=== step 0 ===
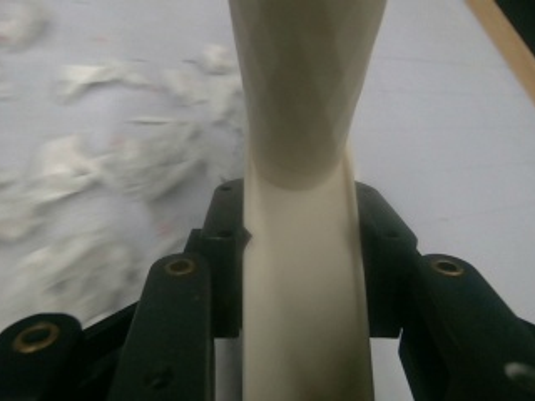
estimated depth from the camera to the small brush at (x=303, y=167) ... 95 mm
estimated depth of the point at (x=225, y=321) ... 79 mm
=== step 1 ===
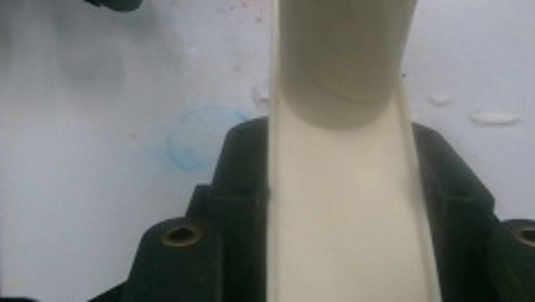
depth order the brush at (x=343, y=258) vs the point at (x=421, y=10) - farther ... The point at (x=421, y=10)
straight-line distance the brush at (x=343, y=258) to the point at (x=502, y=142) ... 204 mm
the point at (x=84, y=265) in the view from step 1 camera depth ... 211 mm
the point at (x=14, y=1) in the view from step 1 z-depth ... 321 mm
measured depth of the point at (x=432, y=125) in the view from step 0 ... 231 mm
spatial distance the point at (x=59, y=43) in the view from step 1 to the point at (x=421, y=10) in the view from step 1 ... 228 mm
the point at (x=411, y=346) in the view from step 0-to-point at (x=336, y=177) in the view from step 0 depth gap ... 28 mm
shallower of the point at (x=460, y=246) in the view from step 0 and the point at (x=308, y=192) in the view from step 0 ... The point at (x=308, y=192) in the view from step 0
